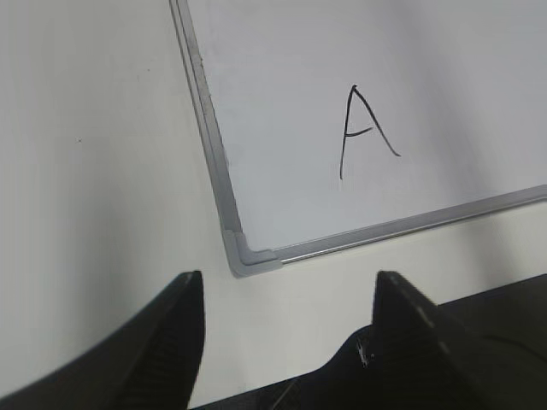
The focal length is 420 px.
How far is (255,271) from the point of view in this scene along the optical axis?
1.293 feet

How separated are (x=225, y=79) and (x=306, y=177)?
0.14m

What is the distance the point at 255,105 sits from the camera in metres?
0.45

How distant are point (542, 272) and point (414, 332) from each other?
419 millimetres

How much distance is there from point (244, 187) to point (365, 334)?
182mm

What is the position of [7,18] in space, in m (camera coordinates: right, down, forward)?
(-0.287, -0.186, 0.456)

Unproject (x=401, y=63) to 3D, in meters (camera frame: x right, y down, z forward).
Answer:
(0.144, -0.144, 0.477)

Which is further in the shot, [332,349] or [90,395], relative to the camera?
[332,349]

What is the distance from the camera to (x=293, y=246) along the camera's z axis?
1.334 ft

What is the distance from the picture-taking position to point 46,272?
0.39m

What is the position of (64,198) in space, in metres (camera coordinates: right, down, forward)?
(-0.202, 0.007, 0.409)

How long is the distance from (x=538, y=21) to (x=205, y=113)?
1.359 feet

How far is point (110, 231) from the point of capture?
404 mm

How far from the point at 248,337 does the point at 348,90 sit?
277mm

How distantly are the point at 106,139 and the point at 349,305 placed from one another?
0.961 ft

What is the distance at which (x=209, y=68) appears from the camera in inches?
17.91

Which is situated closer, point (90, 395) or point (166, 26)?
point (90, 395)

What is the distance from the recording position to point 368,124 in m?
0.45

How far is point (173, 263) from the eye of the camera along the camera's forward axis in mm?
400

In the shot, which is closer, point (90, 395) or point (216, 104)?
point (90, 395)

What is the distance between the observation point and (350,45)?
1.567ft
